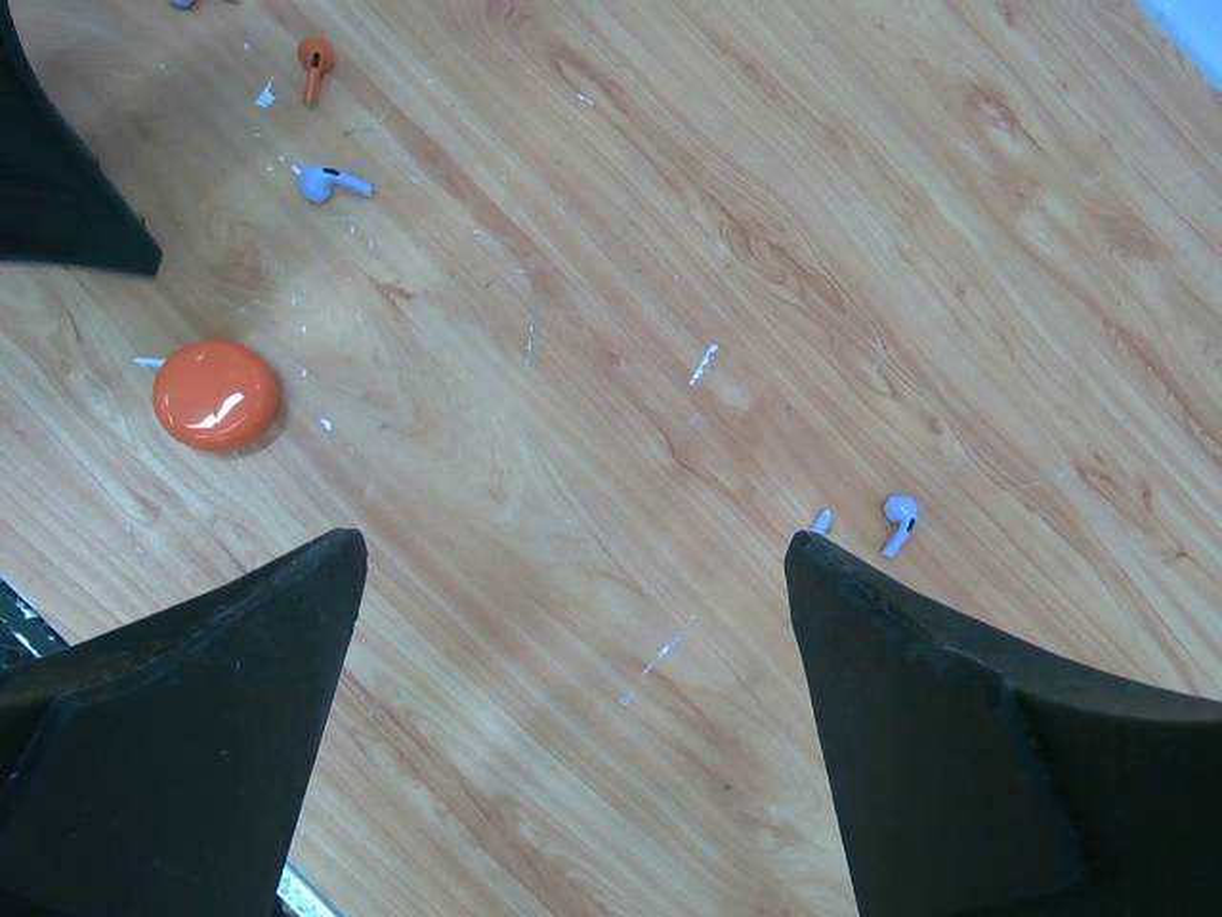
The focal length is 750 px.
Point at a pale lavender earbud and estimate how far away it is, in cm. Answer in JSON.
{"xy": [316, 180], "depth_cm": 34.8}
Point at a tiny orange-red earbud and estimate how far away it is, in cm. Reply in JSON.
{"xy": [316, 56], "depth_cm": 36.2}
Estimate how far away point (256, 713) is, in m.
0.105
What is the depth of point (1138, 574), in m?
0.420
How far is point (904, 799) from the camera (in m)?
0.095
